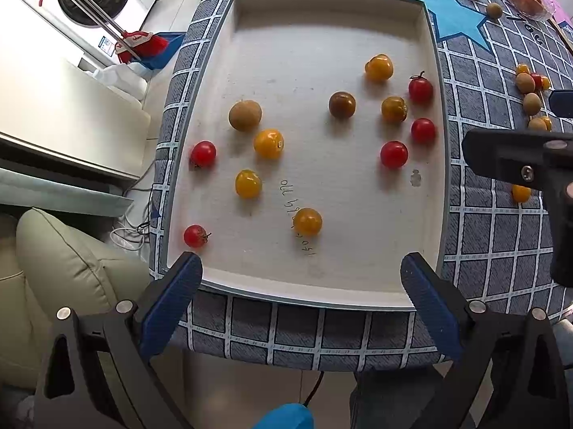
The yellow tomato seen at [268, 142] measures 2.4 cm across.
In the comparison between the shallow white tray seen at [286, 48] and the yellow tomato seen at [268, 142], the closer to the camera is the yellow tomato.
